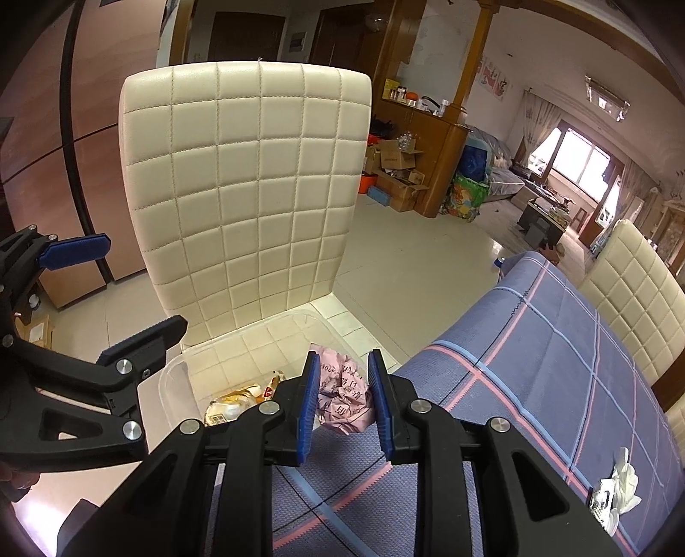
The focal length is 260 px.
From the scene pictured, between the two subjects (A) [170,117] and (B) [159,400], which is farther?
(B) [159,400]

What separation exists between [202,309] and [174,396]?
0.630ft

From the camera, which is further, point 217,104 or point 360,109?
point 360,109

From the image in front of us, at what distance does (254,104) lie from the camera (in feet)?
0.900

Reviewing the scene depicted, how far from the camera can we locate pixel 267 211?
395mm

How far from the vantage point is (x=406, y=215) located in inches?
82.13

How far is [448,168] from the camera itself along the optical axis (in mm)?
1877

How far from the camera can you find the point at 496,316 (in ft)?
0.845

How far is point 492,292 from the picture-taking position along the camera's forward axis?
313mm

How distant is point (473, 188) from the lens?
2.112 metres

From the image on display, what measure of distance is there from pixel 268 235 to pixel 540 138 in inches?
236.63

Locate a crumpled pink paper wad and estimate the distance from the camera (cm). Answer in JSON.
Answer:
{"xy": [343, 396], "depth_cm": 9.9}

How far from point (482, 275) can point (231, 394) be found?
1833mm

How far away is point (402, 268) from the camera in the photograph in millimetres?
1569

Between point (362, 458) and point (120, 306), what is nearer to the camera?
point (362, 458)

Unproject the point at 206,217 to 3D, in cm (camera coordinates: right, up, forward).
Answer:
(-19.4, 10.6, 33.1)

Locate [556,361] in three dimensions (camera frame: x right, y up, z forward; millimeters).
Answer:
(251, -82, 224)

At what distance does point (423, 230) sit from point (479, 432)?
6.809ft
